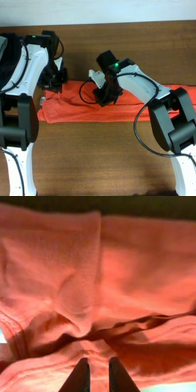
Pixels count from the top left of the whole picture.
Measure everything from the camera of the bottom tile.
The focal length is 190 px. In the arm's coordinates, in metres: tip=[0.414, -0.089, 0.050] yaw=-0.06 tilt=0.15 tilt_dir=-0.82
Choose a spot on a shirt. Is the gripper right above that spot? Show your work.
Shirt: at (148, 269)
Going straight down, the gripper lands at: (94, 325)
Offset right in the picture ≈ 0.028 m
Offset up in the picture ≈ 0.040 m
Picture right, in the arm's axes = (cos(yaw), sin(yaw)) = (cos(-0.06), sin(-0.06)) = (0.998, -0.060)
Picture up, in the arm's axes = (-sin(yaw), cos(yaw)) = (0.060, 0.998)
Move = offset right × picture right + offset up × picture up = 0.028 × (0.998, -0.060) + 0.040 × (0.060, 0.998) = (0.030, 0.038) m
Target = tip + move = (0.414, -0.089) + (0.030, 0.038) = (0.444, -0.051) m
Distance to move = √(0.030² + 0.038²) = 0.048 m
Lined up (within 0.02 m)? 0.048 ≥ 0.02, so no
